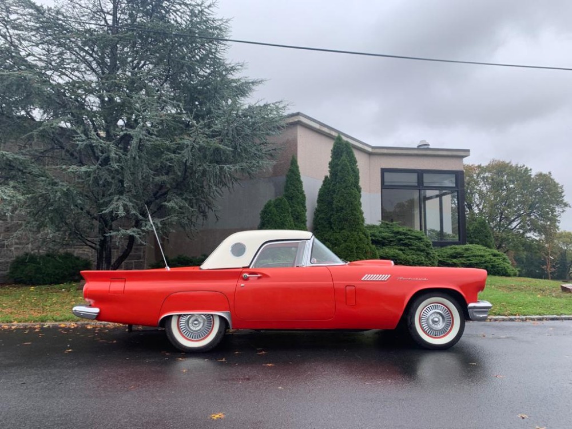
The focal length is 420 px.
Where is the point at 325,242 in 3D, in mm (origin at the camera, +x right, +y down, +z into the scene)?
(1186, 857, 12750)

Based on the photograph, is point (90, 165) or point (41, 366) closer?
point (41, 366)

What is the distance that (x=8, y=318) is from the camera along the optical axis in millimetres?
7719

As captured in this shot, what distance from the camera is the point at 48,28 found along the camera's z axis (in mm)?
10211

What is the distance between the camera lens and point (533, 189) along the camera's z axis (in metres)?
39.2

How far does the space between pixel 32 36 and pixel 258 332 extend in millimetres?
9162

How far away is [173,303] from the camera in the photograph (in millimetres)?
5273

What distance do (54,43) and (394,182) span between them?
12.4 m

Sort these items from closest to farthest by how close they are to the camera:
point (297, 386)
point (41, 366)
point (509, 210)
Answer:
point (297, 386) → point (41, 366) → point (509, 210)

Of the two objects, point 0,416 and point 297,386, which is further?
point 297,386

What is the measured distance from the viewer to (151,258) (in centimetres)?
1602

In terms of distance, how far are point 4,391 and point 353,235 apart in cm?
969

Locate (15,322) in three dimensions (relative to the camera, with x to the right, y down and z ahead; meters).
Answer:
(-4.86, 1.93, 7.55)

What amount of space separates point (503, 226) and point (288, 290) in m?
40.1

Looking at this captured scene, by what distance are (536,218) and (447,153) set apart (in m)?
28.0

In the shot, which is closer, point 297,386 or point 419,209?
point 297,386

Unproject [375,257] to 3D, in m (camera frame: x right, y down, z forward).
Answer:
(2.67, 1.29, 12.59)

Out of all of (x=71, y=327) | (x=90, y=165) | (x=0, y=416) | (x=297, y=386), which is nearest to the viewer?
(x=0, y=416)

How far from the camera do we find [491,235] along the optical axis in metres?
19.8

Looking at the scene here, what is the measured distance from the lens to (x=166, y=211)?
436 inches

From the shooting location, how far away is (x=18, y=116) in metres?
10.5

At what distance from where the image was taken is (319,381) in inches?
167

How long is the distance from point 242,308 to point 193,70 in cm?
817
